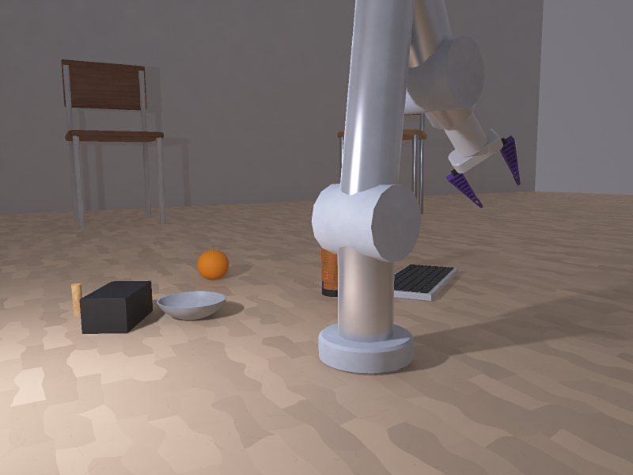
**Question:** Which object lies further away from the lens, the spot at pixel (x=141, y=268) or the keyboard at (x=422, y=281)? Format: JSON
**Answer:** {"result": "spot at pixel (x=141, y=268)"}

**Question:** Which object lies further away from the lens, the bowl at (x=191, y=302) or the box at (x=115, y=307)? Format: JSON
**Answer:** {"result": "bowl"}

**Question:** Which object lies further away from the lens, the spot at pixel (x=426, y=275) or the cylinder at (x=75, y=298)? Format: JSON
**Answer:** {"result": "spot at pixel (x=426, y=275)"}

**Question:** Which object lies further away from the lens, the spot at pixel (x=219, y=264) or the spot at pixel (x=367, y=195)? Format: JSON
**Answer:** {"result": "spot at pixel (x=219, y=264)"}

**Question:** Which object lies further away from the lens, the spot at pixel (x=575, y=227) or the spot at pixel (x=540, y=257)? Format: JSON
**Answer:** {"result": "spot at pixel (x=575, y=227)"}

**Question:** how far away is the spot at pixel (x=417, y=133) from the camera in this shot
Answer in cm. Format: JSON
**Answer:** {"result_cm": 256.5}

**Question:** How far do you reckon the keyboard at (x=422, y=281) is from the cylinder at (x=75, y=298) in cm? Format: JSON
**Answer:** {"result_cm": 70.2}

